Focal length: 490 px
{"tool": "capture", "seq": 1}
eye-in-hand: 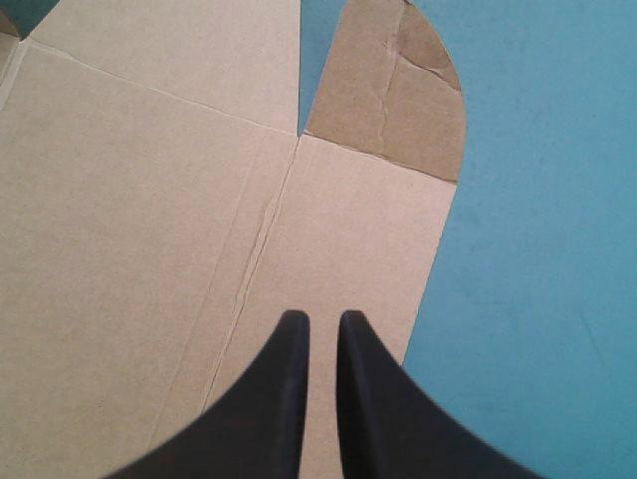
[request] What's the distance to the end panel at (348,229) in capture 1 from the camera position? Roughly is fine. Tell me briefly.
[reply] That's 29 centimetres.
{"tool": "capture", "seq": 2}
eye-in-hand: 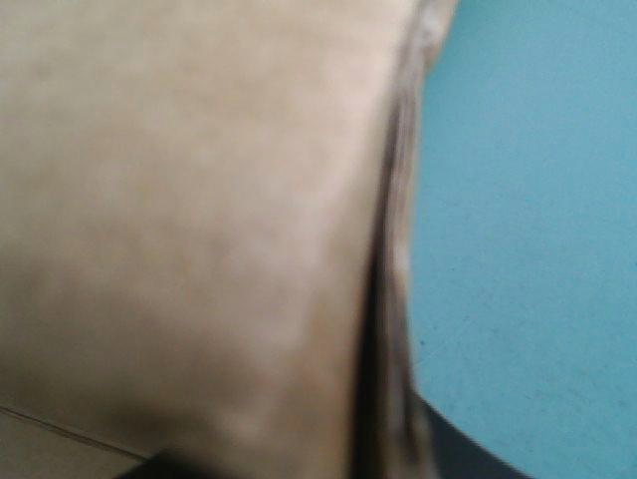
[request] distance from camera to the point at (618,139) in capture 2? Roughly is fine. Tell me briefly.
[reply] 27 centimetres from the camera.
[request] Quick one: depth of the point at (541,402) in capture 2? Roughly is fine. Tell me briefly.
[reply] About 20 centimetres from the camera.
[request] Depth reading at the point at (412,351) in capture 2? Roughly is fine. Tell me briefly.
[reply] Roughly 21 centimetres.
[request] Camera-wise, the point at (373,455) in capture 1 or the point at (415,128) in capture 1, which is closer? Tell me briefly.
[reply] The point at (373,455) in capture 1 is closer to the camera.
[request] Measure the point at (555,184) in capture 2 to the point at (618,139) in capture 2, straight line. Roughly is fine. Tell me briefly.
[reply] About 5 centimetres apart.
